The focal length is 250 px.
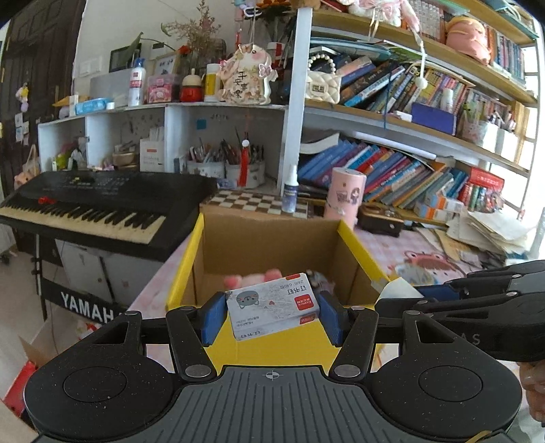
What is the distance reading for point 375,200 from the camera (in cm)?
79.7

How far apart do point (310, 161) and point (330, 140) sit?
0.102 metres

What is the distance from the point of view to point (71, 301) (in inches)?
30.79

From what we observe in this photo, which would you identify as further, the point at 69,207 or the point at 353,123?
the point at 353,123

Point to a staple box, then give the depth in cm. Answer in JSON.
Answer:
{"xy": [272, 306], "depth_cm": 13.5}

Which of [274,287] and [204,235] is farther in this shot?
[204,235]

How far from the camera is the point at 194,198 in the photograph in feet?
2.142

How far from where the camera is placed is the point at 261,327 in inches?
5.04

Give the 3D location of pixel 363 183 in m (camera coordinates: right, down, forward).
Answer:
(0.218, -0.125, 0.585)

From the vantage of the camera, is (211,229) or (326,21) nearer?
(211,229)

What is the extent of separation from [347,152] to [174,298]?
27.11 inches

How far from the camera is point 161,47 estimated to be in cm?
77.7

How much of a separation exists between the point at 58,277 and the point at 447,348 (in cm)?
188.7

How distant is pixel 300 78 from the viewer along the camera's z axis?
0.579 metres

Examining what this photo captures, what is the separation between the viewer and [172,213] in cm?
59.4

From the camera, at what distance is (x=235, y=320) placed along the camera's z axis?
0.131 metres

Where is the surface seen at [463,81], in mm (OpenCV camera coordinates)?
(636, -515, 553)
